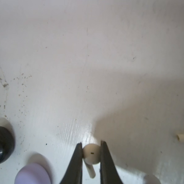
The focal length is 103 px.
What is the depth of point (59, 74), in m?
0.124
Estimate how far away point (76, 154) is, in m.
0.078
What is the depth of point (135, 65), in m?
0.097
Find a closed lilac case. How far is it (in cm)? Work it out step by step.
Location: (33, 174)
Edges: (17, 173), (48, 173)
Apparent size = 48 - 17 = 31 px
True size ≈ 3.6 cm
Depth = focal length * true size / apparent size = 103 * 3.6 / 31 = 12.0 cm
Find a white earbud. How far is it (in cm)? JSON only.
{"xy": [91, 153], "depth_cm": 9.5}
